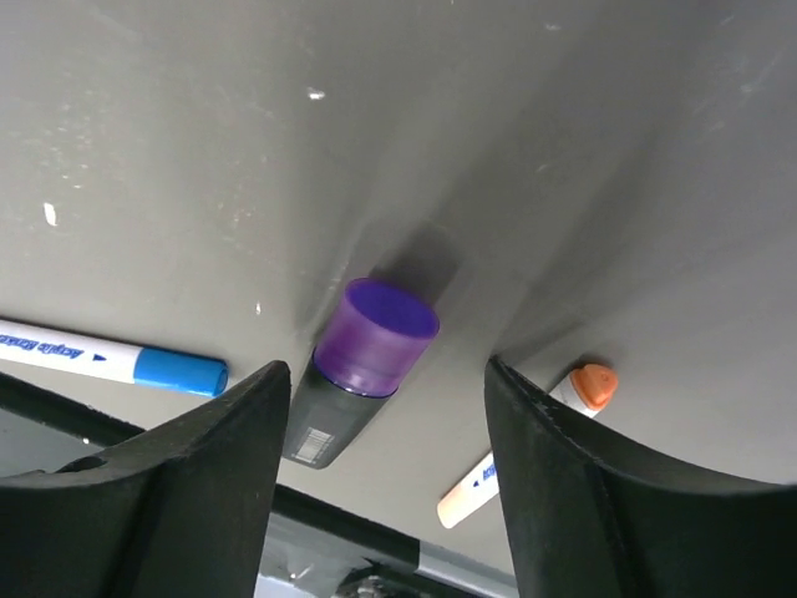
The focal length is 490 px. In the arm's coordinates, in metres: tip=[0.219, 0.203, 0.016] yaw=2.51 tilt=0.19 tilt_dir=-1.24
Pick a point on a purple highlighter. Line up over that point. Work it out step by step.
Purple highlighter: pixel (380, 329)
Spot straight below the gripper: (386, 369)
Gap right in the image ≈ 0.001 m
Gap up in the image ≈ 0.031 m
Image right, in the arm's axes = (cos(yaw), sin(yaw)) = (cos(2.51), sin(2.51)) = (-0.807, 0.590)
Image up, in the arm's axes = (-sin(yaw), cos(yaw)) = (-0.590, -0.807)
Move = gap right × image right + gap up × image up = 0.001 × (-0.807, 0.590) + 0.031 × (-0.590, -0.807) = (-0.019, -0.024) m
Target = tip + move = (0.219, 0.203) + (-0.019, -0.024) = (0.200, 0.179) m
Length of the move = √((-0.019)² + (-0.024)²) = 0.031 m
Already lined up (within 0.02 m)? 0.031 ≥ 0.02, so no
